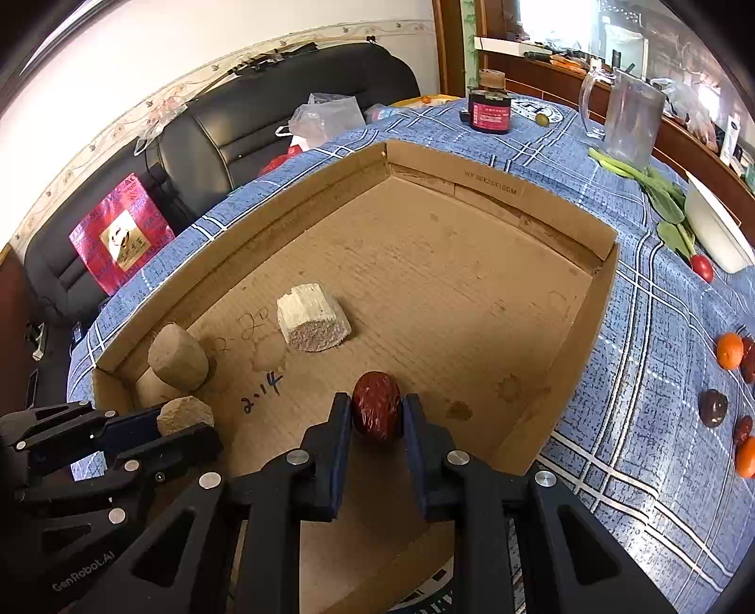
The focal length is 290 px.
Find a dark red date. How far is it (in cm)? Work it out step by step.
Pixel: (376, 397)
Edges: (374, 371), (377, 442)
Size in the image = √((377 − 374)² + (442 − 371)²) = 71 px
True size ≈ 3.0 cm
Distance = focal length × true size ÷ size in the image = 290 × 3.0 ÷ 71 = 12.3 cm
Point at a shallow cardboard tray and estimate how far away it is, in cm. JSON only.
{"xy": [470, 282], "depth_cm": 16.5}
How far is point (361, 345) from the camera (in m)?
0.151
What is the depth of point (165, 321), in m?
0.165
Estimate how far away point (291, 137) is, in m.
0.835
